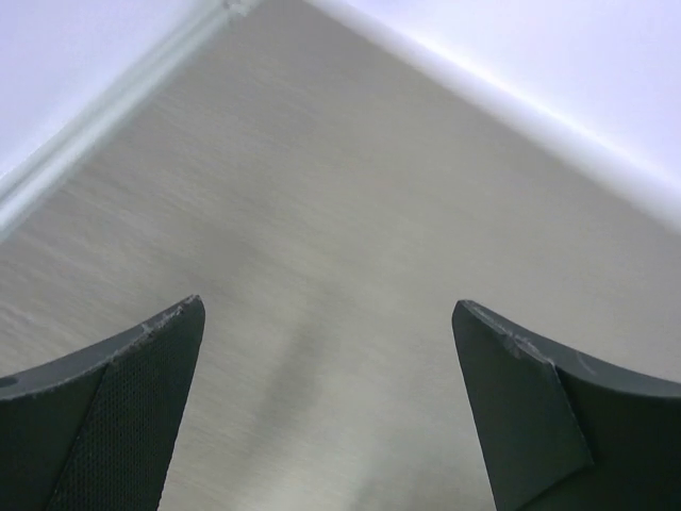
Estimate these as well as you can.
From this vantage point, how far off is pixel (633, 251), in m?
I'd estimate 0.473 metres.
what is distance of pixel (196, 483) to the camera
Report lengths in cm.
25.9 centimetres or so.
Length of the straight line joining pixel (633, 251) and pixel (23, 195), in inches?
Best guess: 23.3 inches.
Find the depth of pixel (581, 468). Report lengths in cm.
Roughly 7.5 centimetres from the viewpoint.
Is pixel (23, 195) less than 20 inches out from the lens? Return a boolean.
True
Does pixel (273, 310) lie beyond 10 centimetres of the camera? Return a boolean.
True
